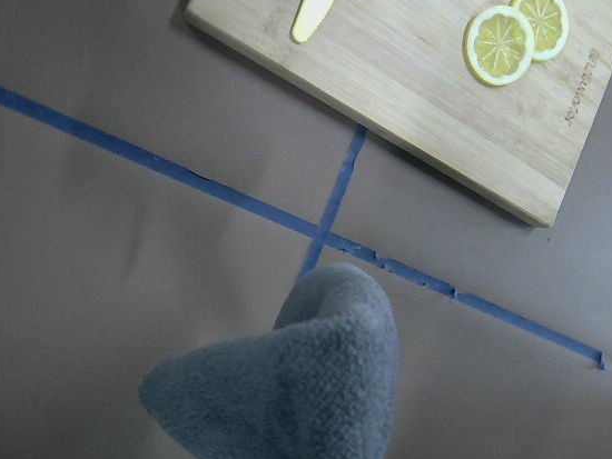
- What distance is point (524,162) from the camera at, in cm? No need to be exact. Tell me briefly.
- Around 42 centimetres.
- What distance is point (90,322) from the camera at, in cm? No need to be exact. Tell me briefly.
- Around 32 centimetres.
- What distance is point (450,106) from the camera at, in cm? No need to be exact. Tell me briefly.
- Around 39 centimetres.
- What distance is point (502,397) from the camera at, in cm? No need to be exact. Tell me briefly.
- Around 44 centimetres.
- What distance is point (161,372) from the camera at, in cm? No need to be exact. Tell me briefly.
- Around 20 centimetres.
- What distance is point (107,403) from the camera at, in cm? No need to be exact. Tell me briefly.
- Around 33 centimetres.
